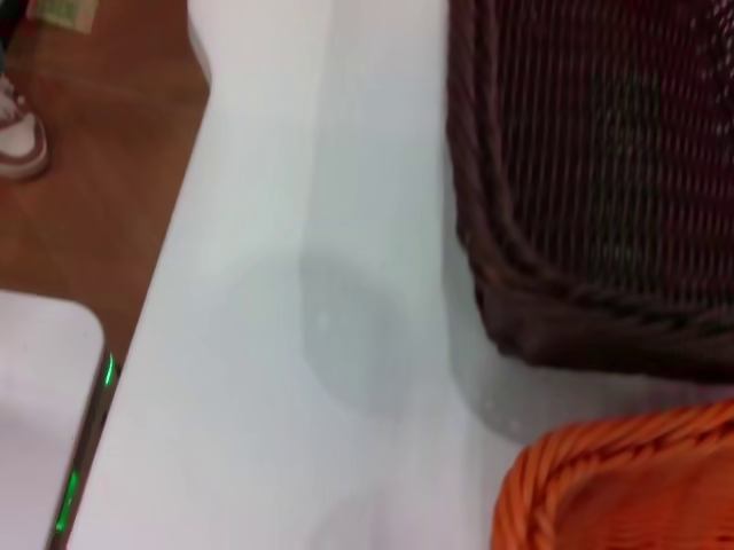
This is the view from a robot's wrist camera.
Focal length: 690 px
<question>Work out whether the spot at pixel (392, 317) or the shoe is the more distant one.</question>
<answer>The shoe</answer>
<question>Quick sanity check: the brown basket located at (596, 171) more than 60cm out from the camera? Answer yes or no.</question>
<answer>No</answer>
